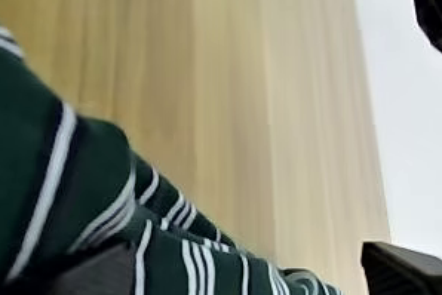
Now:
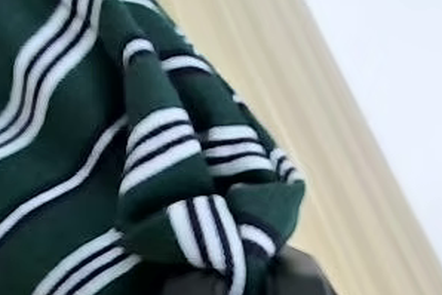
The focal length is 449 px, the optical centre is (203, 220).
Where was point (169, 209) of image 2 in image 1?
moved
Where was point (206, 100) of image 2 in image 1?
moved
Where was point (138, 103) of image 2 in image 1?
moved
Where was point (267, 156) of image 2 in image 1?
moved
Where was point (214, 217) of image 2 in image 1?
moved
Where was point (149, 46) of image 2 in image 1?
moved
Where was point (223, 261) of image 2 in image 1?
moved
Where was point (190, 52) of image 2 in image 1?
moved
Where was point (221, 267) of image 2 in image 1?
moved
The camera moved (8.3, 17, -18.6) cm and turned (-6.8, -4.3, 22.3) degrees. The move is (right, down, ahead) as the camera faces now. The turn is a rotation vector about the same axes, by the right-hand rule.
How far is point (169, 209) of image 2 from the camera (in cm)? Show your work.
Same point in image 1: it moved, so can't triangulate
Depth ~ 7.8 cm
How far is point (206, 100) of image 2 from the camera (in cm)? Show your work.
Same point in image 1: it moved, so can't triangulate
Depth ~ 9.9 cm
